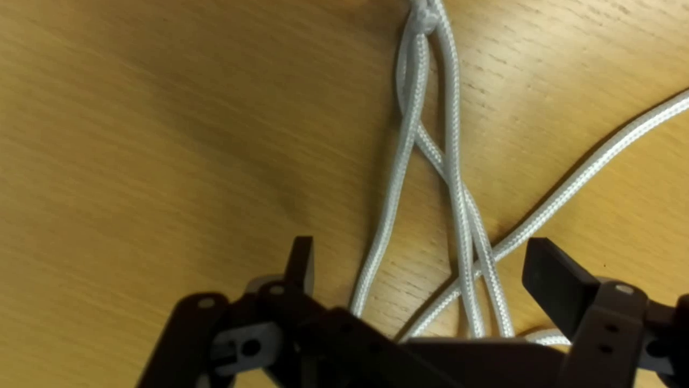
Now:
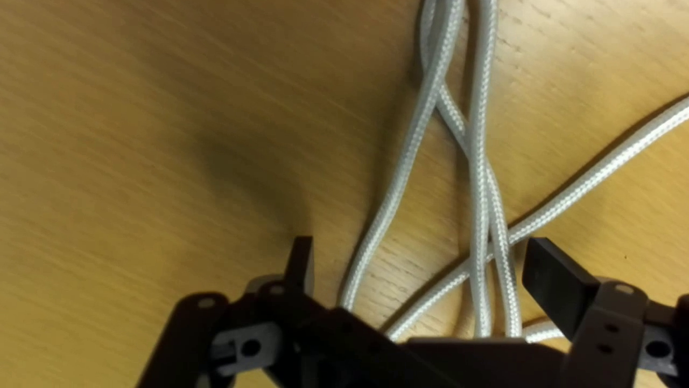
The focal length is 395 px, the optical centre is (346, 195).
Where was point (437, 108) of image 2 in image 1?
[417, 143]
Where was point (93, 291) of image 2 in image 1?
[129, 328]
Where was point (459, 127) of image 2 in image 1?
[438, 160]
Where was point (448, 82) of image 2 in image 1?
[424, 123]
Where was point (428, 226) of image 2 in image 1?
[421, 249]
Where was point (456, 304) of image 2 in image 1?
[454, 320]
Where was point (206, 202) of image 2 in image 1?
[225, 241]
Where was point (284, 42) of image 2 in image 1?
[283, 101]
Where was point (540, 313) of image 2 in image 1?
[533, 323]
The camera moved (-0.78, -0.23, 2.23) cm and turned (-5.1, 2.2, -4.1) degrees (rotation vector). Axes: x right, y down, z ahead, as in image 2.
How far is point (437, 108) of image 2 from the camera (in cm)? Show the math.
In image 1: (417, 143)
Lens distortion: small
Corrected for the turn = (417, 143) rotated by (5.1, -2.2, 4.1) degrees = (407, 112)
Shift in x = 407 - 437 = -30 px
Pixels from centre = 407 - 346 = 61 px
Depth = (focal length * move right - pixels from centre * move ahead) / shift = (395 * (-0.78) - 61 * 2.23) / (-30) = (-308.1 - 136.03) / (-30) = -444.13 / (-30) = 14.8 cm
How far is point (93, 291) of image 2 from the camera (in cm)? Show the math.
In image 1: (129, 328)
Lens distortion: small
Corrected for the turn = (129, 328) rotated by (5.1, -2.2, 4.1) degrees = (107, 276)
Shift in y = 276 - 291 = -15 px
Pixels from centre = 276 - 195 = 81 px
Depth = (focal length * move down - pixels from centre * move ahead) / shift = (395 * (-0.23) - 81 * 2.23) / (-15) = (-90.85 - 180.63) / (-15) = -271.48 / (-15) = 18.1 cm
